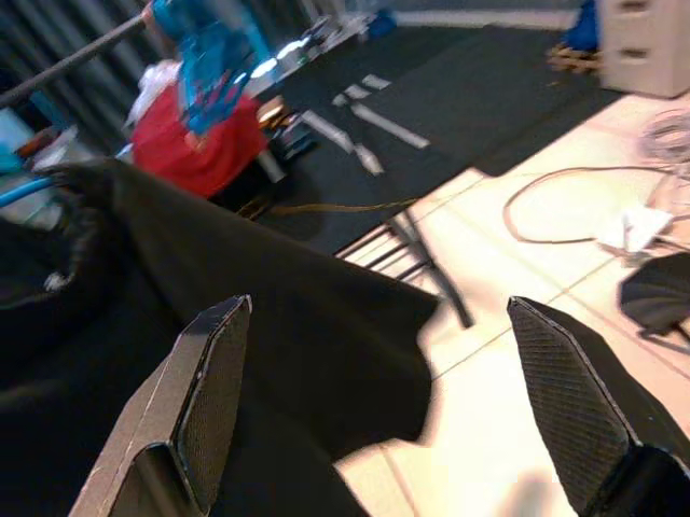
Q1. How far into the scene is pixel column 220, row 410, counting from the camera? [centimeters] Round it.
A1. around 8 cm

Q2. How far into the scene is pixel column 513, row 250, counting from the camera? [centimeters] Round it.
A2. around 107 cm

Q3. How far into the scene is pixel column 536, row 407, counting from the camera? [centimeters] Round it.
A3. around 10 cm

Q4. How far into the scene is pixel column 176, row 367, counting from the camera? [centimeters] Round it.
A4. around 8 cm

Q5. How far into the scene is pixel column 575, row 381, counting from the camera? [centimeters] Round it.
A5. around 8 cm

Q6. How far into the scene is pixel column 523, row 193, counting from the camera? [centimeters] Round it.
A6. around 119 cm

